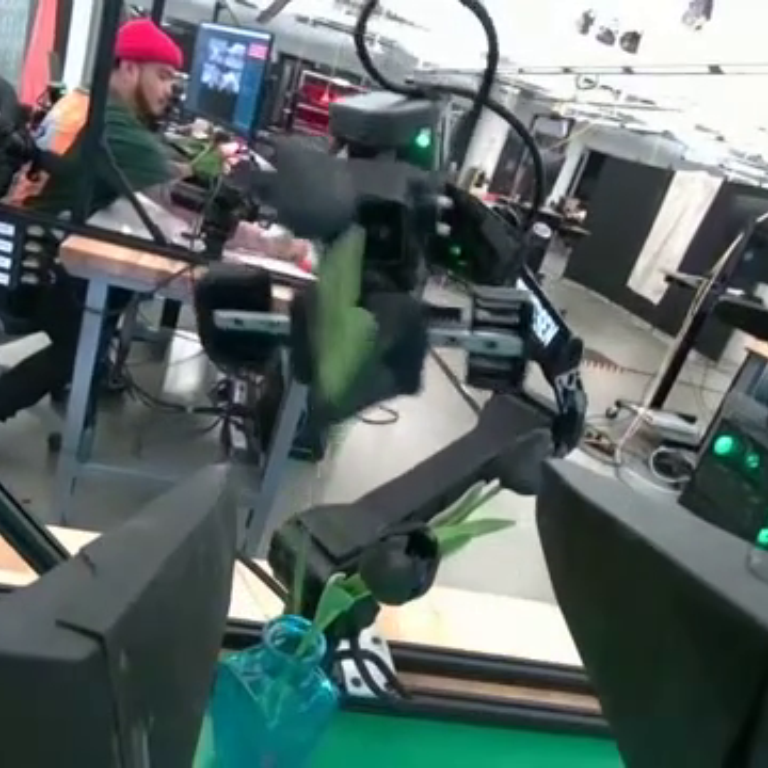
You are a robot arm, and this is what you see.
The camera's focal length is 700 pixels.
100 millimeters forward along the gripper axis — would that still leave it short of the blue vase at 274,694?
Yes.

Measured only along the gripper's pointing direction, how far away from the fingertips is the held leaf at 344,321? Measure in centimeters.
About 25.1 centimeters, forward only.

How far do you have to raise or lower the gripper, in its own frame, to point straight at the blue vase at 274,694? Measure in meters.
You'd move 0.309 meters down.

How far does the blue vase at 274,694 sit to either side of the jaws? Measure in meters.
Close to 0.034 meters left.

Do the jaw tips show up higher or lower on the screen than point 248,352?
The jaw tips are lower in the image.

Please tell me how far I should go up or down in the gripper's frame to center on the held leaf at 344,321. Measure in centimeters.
It's 4.3 centimeters down in the gripper's frame.

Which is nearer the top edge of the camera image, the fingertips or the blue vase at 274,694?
The fingertips are nearer the top of the camera image than the blue vase at 274,694.

